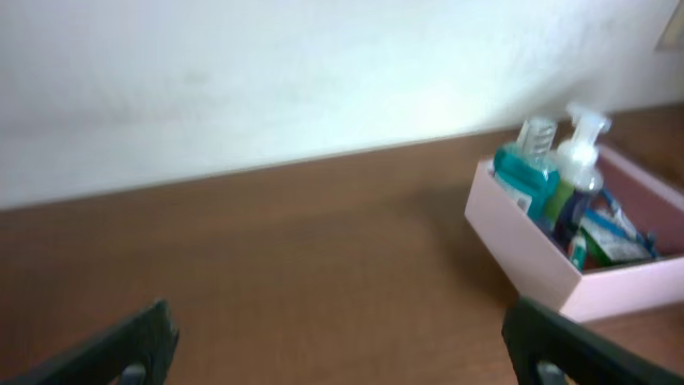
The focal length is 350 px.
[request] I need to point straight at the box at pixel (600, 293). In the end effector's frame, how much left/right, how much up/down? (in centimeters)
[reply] right by 25.1, down by 16.3
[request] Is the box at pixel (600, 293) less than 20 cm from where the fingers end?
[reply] no
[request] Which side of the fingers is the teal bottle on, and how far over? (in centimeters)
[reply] right by 20.5
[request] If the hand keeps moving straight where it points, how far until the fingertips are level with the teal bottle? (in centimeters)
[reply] 28.8
